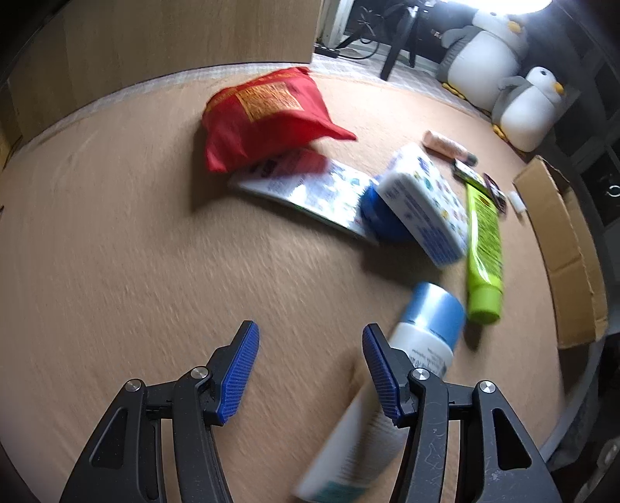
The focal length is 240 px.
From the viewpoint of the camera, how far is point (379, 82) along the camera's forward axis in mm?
264

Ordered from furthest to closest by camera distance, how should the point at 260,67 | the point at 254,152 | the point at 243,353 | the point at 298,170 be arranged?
1. the point at 260,67
2. the point at 298,170
3. the point at 254,152
4. the point at 243,353

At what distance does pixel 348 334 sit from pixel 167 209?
0.14 metres

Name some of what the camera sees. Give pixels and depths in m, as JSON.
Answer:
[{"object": "tissue pack", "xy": [422, 204], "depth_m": 0.124}, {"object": "blue cap", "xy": [434, 314], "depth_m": 0.117}, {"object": "flat packet", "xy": [310, 190], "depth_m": 0.153}, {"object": "pink bottle", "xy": [445, 147], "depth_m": 0.204}, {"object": "red pouch", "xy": [267, 112], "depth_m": 0.124}, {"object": "green tube", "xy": [483, 240], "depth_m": 0.166}]

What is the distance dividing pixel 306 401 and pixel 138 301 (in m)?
0.12

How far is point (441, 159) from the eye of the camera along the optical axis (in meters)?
0.21

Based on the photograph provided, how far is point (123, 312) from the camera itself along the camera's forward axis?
0.11 m

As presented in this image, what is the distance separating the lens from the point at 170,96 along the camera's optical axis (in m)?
0.19

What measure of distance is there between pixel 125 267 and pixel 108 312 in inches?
1.26

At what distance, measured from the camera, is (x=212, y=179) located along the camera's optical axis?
0.15 metres

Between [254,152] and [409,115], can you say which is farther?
[409,115]

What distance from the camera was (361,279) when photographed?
5.78 inches

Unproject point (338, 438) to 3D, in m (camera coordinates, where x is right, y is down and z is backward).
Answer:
(0.012, 0.082, -0.089)

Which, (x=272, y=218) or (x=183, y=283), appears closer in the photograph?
(x=183, y=283)

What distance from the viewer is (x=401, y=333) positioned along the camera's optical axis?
4.62 inches

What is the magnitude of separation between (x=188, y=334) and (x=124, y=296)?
0.05 metres

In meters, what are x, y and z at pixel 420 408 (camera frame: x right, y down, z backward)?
(0.033, 0.044, -0.058)

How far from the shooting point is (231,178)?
15.0 centimetres
